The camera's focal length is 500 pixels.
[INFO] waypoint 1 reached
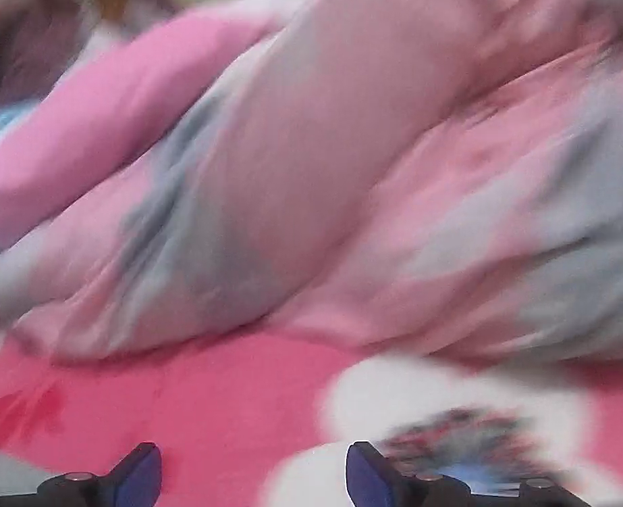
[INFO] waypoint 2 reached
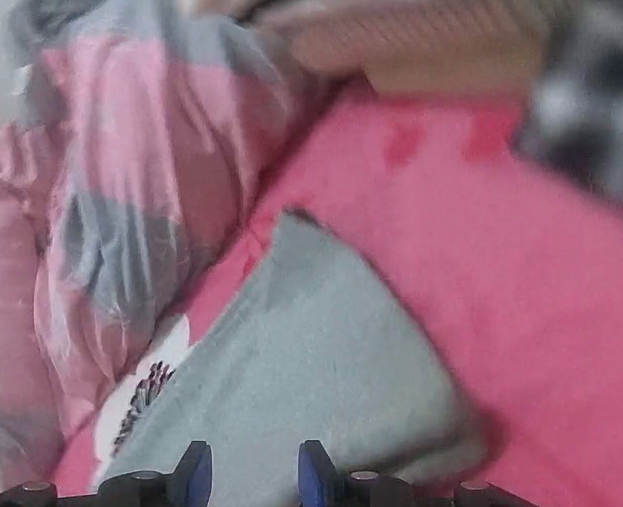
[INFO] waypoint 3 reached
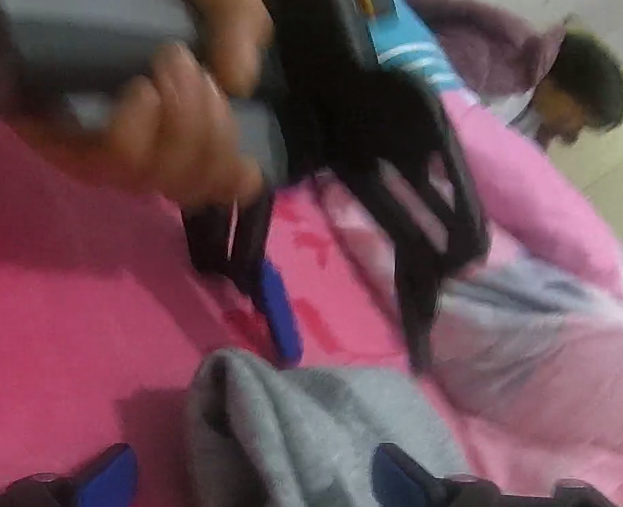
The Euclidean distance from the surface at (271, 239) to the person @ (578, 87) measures 952 millimetres.
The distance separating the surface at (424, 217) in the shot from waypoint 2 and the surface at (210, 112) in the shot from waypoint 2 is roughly 282 millimetres.
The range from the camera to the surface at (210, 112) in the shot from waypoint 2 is 495 millimetres.
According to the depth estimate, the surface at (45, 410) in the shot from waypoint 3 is 116 millimetres from the camera.
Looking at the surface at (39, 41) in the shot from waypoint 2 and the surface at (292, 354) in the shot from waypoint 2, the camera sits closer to the surface at (292, 354) in the shot from waypoint 2.
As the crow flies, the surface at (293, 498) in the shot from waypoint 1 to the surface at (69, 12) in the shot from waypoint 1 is 897 millimetres.
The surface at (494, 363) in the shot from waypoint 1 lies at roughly 355 millimetres from the camera.
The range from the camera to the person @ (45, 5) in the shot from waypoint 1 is 759 millimetres.
